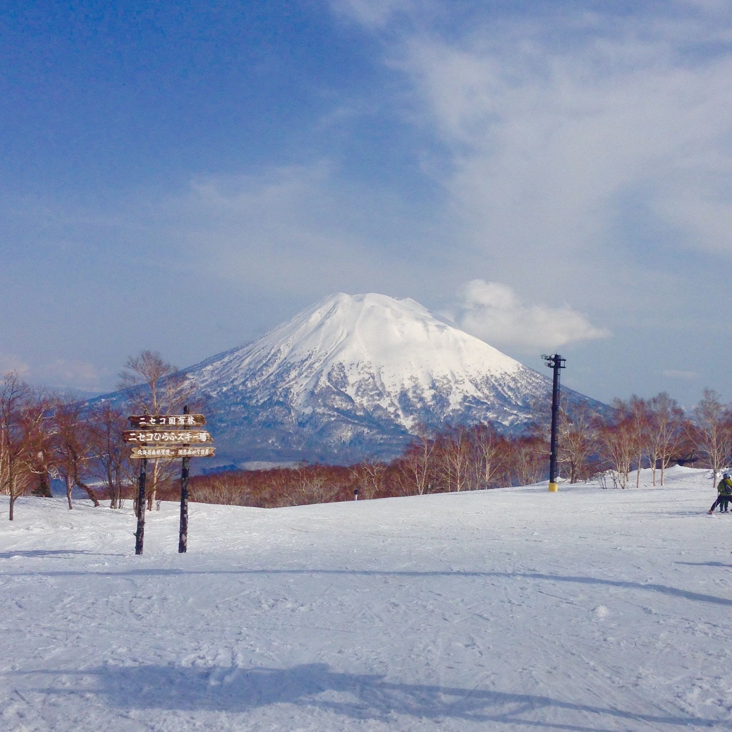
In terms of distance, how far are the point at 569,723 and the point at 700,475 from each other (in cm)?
4458

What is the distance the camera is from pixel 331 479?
6944 cm

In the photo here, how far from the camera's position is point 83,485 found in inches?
1170

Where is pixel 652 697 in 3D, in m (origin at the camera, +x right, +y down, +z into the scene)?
(2.36, 2.72, 5.18)

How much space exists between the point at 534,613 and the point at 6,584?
27.2ft

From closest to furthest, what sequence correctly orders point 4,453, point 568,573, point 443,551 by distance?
point 568,573, point 443,551, point 4,453

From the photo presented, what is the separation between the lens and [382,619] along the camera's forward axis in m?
7.42

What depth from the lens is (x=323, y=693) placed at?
209 inches

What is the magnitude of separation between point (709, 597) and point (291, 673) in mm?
5783

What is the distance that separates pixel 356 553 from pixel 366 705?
798 centimetres

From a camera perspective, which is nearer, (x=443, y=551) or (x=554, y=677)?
(x=554, y=677)

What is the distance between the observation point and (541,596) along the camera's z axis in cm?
844

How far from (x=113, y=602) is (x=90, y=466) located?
23.9m

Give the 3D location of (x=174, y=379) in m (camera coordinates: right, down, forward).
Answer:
(-9.47, 0.67, 31.23)

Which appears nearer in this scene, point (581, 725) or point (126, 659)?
point (581, 725)

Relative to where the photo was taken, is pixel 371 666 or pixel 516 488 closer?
pixel 371 666

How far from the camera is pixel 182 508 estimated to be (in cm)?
1459

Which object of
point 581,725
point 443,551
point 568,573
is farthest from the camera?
point 443,551

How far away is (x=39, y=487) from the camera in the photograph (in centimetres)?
3503

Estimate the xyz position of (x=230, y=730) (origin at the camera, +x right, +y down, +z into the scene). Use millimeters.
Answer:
(-1014, 2725, 4719)

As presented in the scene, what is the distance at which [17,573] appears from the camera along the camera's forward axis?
11.4 metres

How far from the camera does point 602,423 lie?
190 feet

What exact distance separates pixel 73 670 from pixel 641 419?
49.0 m
